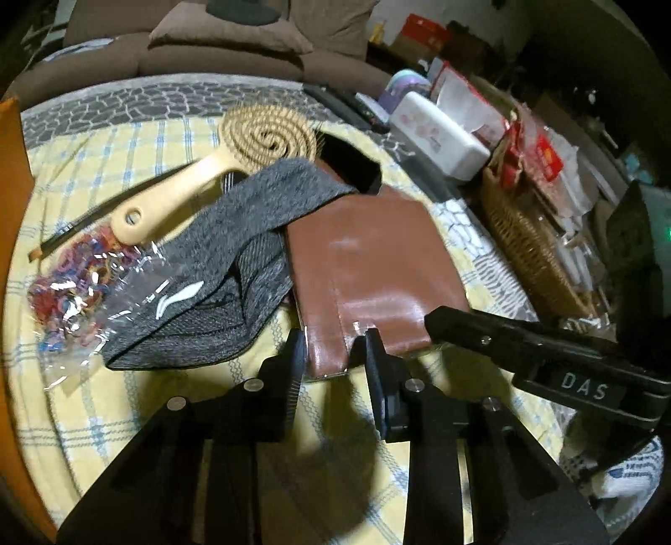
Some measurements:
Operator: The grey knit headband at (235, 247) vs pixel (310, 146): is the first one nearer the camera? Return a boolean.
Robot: true
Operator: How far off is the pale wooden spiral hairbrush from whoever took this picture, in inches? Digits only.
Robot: 6.3
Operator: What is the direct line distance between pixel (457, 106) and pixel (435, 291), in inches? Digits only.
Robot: 14.8
